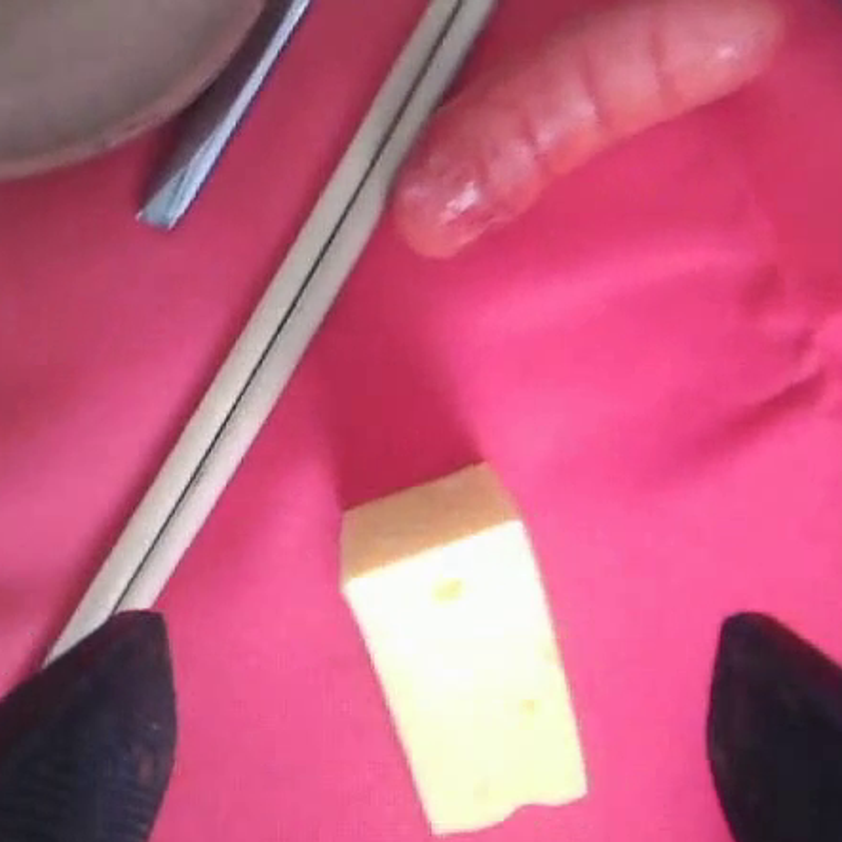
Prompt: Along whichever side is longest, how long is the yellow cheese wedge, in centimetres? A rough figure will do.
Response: 7

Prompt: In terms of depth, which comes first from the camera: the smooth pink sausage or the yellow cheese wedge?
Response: yellow cheese wedge

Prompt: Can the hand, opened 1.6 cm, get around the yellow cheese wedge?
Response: nope

